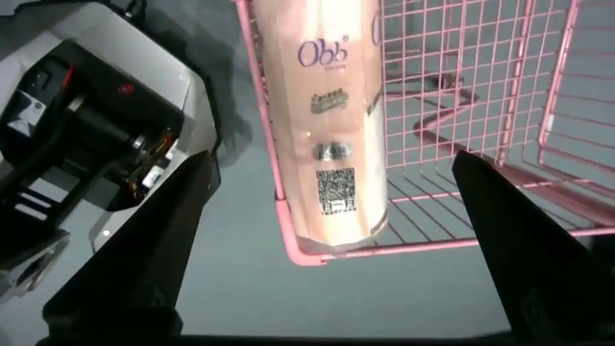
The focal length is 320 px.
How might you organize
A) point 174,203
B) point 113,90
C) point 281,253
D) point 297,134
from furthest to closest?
1. point 281,253
2. point 113,90
3. point 297,134
4. point 174,203

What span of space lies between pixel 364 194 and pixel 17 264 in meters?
0.481

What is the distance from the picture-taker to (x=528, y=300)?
80mm

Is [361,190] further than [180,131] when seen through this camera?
No

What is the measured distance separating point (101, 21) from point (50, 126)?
26.3 centimetres

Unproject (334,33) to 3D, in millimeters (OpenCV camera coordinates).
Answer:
(17, -79, 176)

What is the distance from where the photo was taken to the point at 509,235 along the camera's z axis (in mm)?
87

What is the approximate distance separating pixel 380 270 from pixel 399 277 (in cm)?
9.5

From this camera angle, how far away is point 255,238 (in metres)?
1.061

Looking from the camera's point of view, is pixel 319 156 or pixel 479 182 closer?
pixel 479 182

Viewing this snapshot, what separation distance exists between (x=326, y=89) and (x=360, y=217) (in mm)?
99

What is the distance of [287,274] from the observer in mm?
1161

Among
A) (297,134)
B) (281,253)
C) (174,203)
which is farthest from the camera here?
(281,253)

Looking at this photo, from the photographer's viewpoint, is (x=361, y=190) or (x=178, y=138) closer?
(x=361, y=190)

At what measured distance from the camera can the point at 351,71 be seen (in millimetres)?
187

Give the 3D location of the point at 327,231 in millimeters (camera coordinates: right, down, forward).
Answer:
(17, 44, 240)

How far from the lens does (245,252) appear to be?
1.084 metres

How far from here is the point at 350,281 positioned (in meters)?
1.217

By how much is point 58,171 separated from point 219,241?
19.62 inches

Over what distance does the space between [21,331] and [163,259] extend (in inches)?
57.37

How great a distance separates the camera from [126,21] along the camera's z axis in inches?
22.91

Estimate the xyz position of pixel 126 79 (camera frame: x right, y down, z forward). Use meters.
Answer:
(-0.359, -0.191, 0.632)

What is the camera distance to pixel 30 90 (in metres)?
0.630
